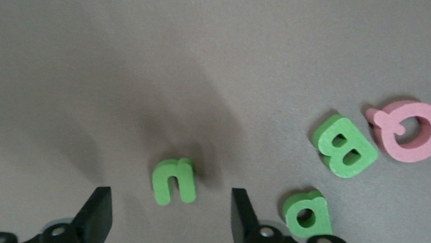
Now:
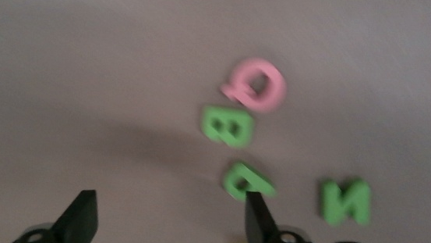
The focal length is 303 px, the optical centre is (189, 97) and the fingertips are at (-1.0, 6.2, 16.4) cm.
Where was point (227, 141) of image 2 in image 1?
[333, 161]
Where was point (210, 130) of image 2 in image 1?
[324, 139]
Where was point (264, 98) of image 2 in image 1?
[406, 147]
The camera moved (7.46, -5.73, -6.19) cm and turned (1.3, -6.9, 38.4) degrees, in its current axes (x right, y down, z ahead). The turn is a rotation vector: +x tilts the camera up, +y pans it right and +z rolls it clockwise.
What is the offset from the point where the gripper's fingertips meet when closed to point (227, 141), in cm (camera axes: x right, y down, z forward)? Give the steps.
Same point in image 1: (333, 161)
Lens distortion: small
Corrected for the turn = (333, 161) rotated by (-1.3, 6.9, -38.4) degrees = (390, 49)
Shift in x = 390 - 227 = 163 px
Pixels from centre = 390 - 189 = 201 px
Depth = (focal length * move right - pixels from centre * move ahead) / shift = (303 * 7.46 - 201 * (-6.19)) / 163 = (2260.38 - (-1244.19)) / 163 = 3504.57 / 163 = 21.5 cm
Right of the camera = (x - centre x) * depth / focal length = (227 - 189) * 21.5 / 303 = 2.7 cm
Down from the camera = (y - centre y) * depth / focal length = (141 - 97) * 21.5 / 303 = 3.1 cm
Offset = (right, down, depth) - fingertips = (2.7, 3.1, 21.5) - (-1.0, 6.2, 16.4) = (3.7, -3.1, 5.1) cm
Between the fingers? no
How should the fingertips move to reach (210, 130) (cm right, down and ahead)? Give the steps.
Same point in image 1: (324, 139)
Lens distortion: small
Corrected for the turn = (324, 139) rotated by (-1.3, 6.9, -38.4) degrees = (367, 37)
Shift in x = 367 - 210 = 157 px
Pixels from centre = 367 - 189 = 178 px
Depth = (focal length * move right - pixels from centre * move ahead) / shift = (303 * 7.46 - 178 * (-6.19)) / 157 = (2260.38 - (-1101.82)) / 157 = 3362.2 / 157 = 21.4 cm
Right of the camera = (x - centre x) * depth / focal length = (210 - 189) * 21.4 / 303 = 1.5 cm
Down from the camera = (y - centre y) * depth / focal length = (130 - 97) * 21.4 / 303 = 2.3 cm
Offset = (right, down, depth) - fingertips = (1.5, 2.3, 21.4) - (-1.0, 6.2, 16.4) = (2.5, -3.9, 5.0) cm
Between the fingers? no
